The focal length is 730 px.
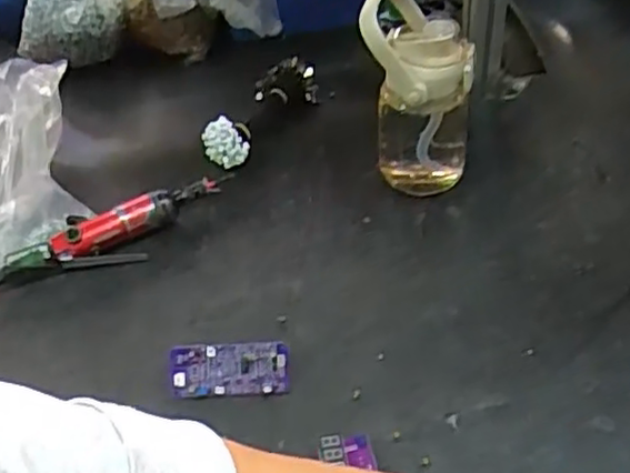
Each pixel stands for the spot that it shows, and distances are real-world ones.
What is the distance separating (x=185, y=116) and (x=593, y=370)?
1.914ft

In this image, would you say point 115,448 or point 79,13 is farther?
point 79,13

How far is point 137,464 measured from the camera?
0.839ft

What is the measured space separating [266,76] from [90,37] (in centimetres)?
25.1

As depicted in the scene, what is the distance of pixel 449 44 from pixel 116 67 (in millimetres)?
551

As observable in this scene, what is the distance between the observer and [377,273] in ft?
2.555

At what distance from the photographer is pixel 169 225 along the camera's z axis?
0.840 metres

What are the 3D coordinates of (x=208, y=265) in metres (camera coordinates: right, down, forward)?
(-0.117, 0.032, 0.800)

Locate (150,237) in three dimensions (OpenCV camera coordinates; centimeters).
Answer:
(-18.5, 0.1, 82.2)

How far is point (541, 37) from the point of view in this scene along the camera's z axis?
1139mm

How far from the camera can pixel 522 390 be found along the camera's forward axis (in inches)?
26.17

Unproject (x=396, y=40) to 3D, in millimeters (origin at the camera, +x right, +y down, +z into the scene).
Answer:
(84, -203, 754)

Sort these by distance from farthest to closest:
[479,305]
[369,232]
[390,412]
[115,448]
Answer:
[369,232]
[479,305]
[390,412]
[115,448]

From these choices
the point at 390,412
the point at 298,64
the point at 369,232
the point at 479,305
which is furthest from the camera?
the point at 298,64

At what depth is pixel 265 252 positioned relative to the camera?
822 millimetres

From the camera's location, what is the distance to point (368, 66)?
0.990 metres

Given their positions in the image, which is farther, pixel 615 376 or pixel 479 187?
pixel 479 187

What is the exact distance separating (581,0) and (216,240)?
71.0 centimetres

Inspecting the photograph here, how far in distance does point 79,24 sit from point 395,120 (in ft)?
1.527

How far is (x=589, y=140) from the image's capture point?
90.5 centimetres

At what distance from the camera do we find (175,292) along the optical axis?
2.571 ft

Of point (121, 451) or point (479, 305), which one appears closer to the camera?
point (121, 451)

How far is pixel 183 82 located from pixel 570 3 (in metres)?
0.610
